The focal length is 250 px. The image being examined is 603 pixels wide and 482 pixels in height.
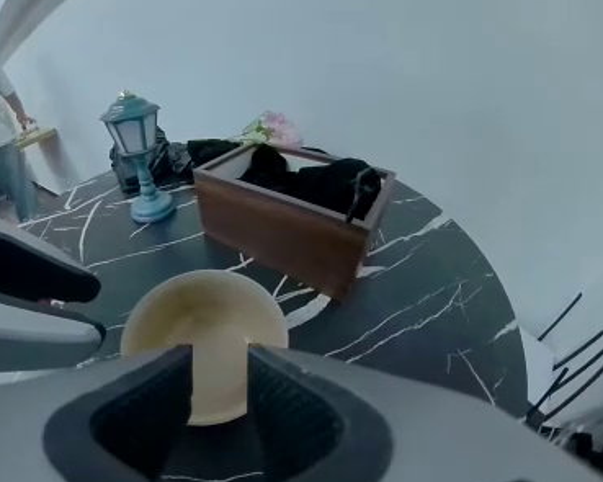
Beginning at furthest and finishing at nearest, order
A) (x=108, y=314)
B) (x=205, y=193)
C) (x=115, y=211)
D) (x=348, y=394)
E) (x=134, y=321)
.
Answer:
1. (x=115, y=211)
2. (x=205, y=193)
3. (x=108, y=314)
4. (x=134, y=321)
5. (x=348, y=394)

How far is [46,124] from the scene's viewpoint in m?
0.878

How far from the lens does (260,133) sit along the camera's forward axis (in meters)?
0.427

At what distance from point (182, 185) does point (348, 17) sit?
0.456 m

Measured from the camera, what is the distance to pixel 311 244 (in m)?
0.232

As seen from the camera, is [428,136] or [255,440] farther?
[428,136]

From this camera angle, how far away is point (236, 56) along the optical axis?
0.477m

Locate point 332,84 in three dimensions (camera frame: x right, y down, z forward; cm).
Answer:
(8.0, -31.8, 47.1)

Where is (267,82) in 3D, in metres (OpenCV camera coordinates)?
(-0.060, -0.361, 0.503)

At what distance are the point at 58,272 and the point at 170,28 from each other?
70.5 centimetres

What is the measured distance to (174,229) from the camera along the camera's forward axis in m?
0.313

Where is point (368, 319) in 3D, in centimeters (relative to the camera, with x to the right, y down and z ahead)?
(6.8, 7.6, 24.8)

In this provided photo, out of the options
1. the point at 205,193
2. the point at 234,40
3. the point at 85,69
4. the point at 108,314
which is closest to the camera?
the point at 108,314

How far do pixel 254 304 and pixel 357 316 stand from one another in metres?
0.108

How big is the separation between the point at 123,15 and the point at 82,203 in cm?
63.7

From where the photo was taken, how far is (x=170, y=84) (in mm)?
560

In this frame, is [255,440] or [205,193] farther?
[205,193]

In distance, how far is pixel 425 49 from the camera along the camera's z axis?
38.4cm

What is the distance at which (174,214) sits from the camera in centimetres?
34.0

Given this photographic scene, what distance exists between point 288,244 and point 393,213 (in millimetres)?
225

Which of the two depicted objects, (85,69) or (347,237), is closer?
(347,237)

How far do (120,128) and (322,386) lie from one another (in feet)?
1.064

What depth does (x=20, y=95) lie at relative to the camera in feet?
2.614
